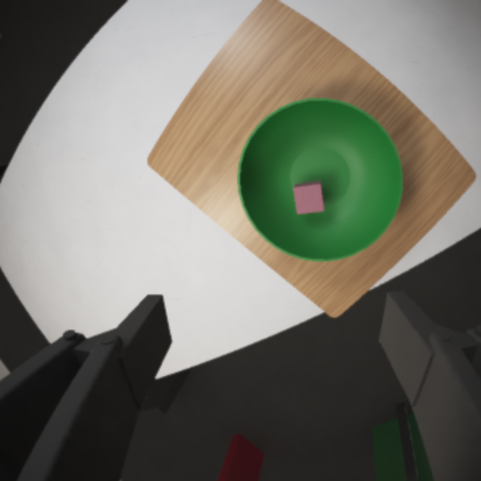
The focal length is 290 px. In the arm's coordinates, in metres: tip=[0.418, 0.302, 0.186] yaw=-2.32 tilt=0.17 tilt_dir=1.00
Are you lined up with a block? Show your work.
Block: pixel (308, 196)
Where the gripper would land: (308, 199)
Error right in the picture ≈ 0.000 m
Error up in the picture ≈ 0.003 m
Picture right, in the arm's axes = (cos(yaw), sin(yaw)) = (cos(-2.32), sin(-2.32)) = (-0.681, -0.732)
Picture up, in the arm's axes = (-sin(yaw), cos(yaw)) = (0.732, -0.681)
Move = error right · picture right + error up · picture up = 0.000 · (-0.681, -0.732) + 0.003 · (0.732, -0.681) = (0.002, -0.002) m
Goal = tip + move = (0.418, 0.302) + (0.002, -0.002) = (0.420, 0.300) m
Length of the move = √(0.002² + (-0.002)²) = 0.003 m
Lined up (within 0.02 m)? 0.003 < 0.02, so yes
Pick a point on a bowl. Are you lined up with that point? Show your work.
Bowl: pixel (330, 158)
Where the gripper would land: (308, 199)
Error right in the picture ≈ 0.025 m
Error up in the picture ≈ 0.045 m
Picture right, in the arm's axes = (cos(yaw), sin(yaw)) = (cos(-2.32), sin(-2.32)) = (-0.681, -0.732)
Picture up, in the arm's axes = (-sin(yaw), cos(yaw)) = (0.732, -0.681)
Move = error right · picture right + error up · picture up = 0.025 · (-0.681, -0.732) + 0.045 · (0.732, -0.681) = (0.016, -0.049) m
Goal = tip + move = (0.418, 0.302) + (0.016, -0.049) = (0.434, 0.253) m
Length of the move = √(0.016² + (-0.049)²) = 0.052 m
Lined up (within 0.02 m)? 0.052 ≥ 0.02, so no
